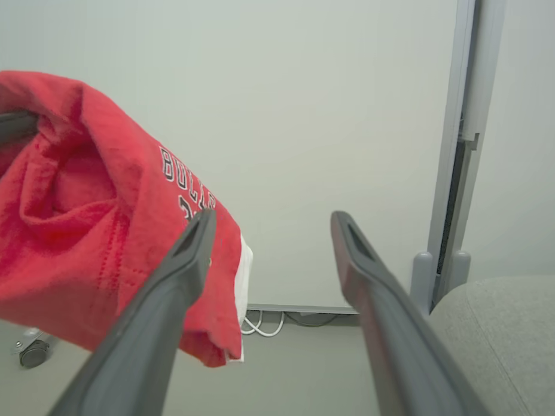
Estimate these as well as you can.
The distance from the camera to the spot at (241,391) comes out to 24.4 inches.
From the look of it, the spot at (172,72) is 22.4 inches from the camera.
As for the spot at (346,91) and the spot at (7,190), the farther away is the spot at (346,91).
